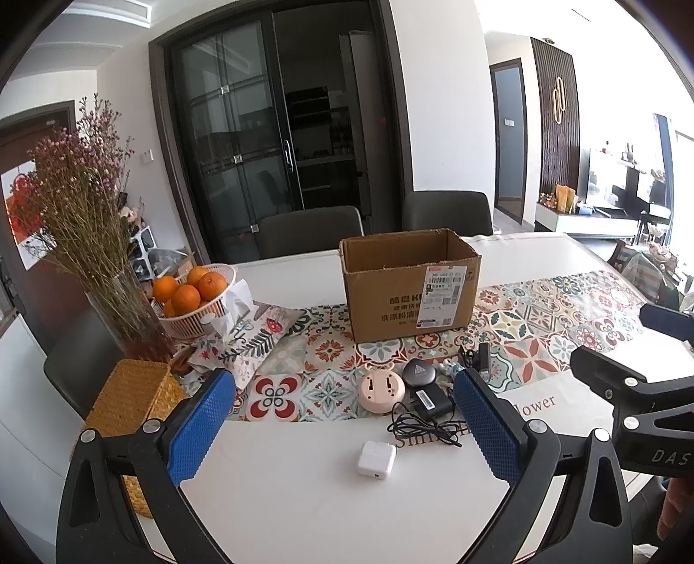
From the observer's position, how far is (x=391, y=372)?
391 millimetres

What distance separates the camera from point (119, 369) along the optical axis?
36.4cm

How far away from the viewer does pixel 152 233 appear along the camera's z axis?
1.607 meters

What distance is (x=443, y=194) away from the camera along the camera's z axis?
0.968 metres

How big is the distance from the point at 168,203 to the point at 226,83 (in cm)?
92.0

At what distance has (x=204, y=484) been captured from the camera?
0.931 ft

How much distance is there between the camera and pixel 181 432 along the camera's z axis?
0.065 metres

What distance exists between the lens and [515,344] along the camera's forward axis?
1.422 ft

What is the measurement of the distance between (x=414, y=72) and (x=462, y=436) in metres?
1.715

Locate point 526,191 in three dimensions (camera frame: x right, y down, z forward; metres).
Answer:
(2.164, -1.230, 2.453)

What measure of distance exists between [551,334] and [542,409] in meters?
0.195

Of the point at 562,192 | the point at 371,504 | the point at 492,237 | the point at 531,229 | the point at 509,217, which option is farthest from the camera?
the point at 509,217

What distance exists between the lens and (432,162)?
1439mm

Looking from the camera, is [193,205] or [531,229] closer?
[193,205]

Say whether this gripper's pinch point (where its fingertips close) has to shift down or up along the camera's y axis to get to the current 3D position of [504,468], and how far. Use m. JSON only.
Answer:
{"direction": "down", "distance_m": 0.020}

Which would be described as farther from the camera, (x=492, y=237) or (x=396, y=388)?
(x=492, y=237)

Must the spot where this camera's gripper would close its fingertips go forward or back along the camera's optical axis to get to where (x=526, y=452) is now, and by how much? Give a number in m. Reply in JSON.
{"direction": "back", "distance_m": 0.075}

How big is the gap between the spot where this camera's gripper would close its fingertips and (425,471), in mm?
274

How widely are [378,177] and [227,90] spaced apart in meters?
1.203

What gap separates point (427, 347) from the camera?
1.547ft

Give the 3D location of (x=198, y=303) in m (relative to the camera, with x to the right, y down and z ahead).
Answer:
(-0.333, 0.020, 0.548)

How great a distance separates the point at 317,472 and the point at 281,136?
1702 mm

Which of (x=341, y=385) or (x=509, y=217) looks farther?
(x=509, y=217)

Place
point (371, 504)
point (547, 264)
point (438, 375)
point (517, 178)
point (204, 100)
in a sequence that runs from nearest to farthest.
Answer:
1. point (371, 504)
2. point (438, 375)
3. point (547, 264)
4. point (204, 100)
5. point (517, 178)

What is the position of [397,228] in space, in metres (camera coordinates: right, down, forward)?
(0.399, -0.498, 1.924)

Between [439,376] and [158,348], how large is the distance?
1.828ft

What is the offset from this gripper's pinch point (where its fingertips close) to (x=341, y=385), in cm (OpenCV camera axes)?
(-0.4, 11.6, 29.7)
